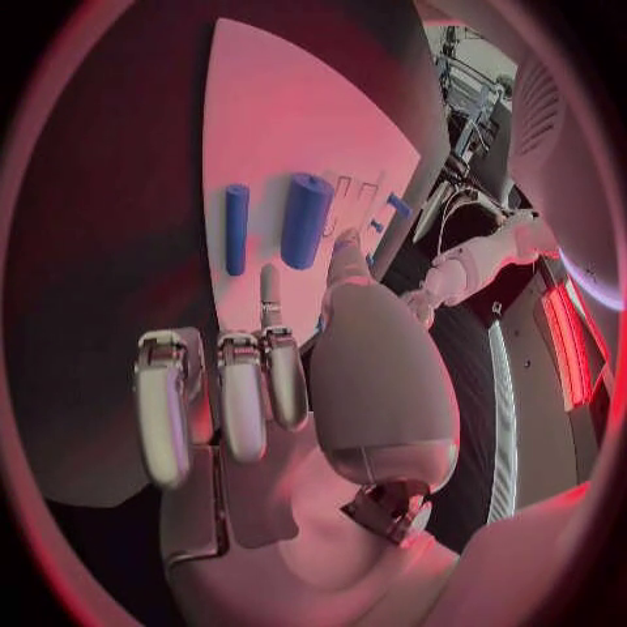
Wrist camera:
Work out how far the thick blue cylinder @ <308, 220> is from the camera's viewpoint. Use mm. ~123 millimetres
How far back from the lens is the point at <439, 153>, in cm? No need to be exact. ~36 centimetres
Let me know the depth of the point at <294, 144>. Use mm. ~105 millimetres
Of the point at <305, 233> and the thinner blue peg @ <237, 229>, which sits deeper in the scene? The point at <305, 233>
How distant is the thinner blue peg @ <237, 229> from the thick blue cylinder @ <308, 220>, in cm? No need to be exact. ~5 centimetres
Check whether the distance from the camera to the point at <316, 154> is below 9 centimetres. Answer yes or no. No
